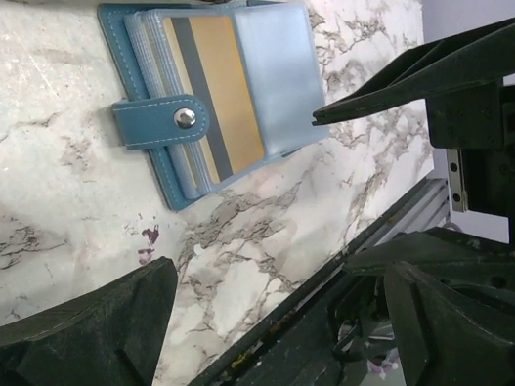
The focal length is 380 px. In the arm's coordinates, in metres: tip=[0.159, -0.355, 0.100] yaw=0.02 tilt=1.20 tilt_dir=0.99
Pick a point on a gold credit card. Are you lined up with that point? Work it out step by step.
Gold credit card: at (202, 41)
Spot straight below the gripper: (144, 258)
Offset right in the image ≈ 0.020 m
Offset up in the image ≈ 0.116 m
Image right, in the arm's axes = (cos(yaw), sin(yaw)) = (cos(0.02), sin(0.02)) = (1.000, 0.020)
Image up, in the arm's axes = (-sin(yaw), cos(yaw)) = (-0.020, 1.000)
Move = offset right × image right + offset up × image up = 0.020 × (1.000, 0.020) + 0.116 × (-0.020, 1.000) = (0.018, 0.116) m
Target = tip + move = (0.159, -0.355) + (0.018, 0.116) = (0.177, -0.239) m
Distance to move = √(0.018² + 0.116²) = 0.117 m
Lined up (within 0.02 m)? 0.117 ≥ 0.02, so no
